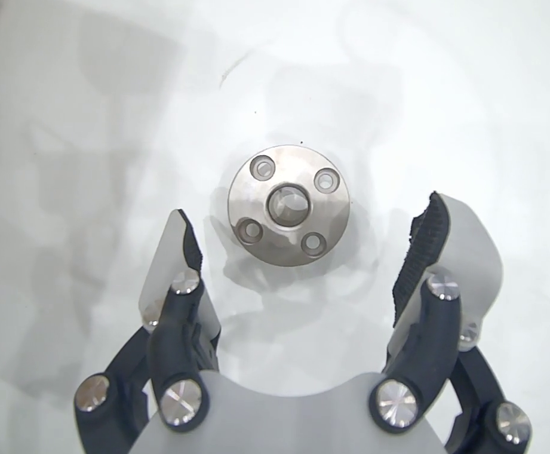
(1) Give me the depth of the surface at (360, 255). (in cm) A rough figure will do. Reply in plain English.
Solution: From where the picture was taken, the surface at (360, 255) is about 15 centimeters away.
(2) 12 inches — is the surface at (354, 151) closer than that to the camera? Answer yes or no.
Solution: yes
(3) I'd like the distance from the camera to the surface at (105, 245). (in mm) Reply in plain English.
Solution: The distance from the camera to the surface at (105, 245) is 166 millimeters.
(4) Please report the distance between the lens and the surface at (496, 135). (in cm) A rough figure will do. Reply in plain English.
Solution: From the lens, the surface at (496, 135) is about 14 centimeters away.
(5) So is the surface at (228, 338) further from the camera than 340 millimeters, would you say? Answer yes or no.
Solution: no
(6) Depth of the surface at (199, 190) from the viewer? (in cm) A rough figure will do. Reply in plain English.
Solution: The surface at (199, 190) lies at roughly 16 centimeters from the camera.
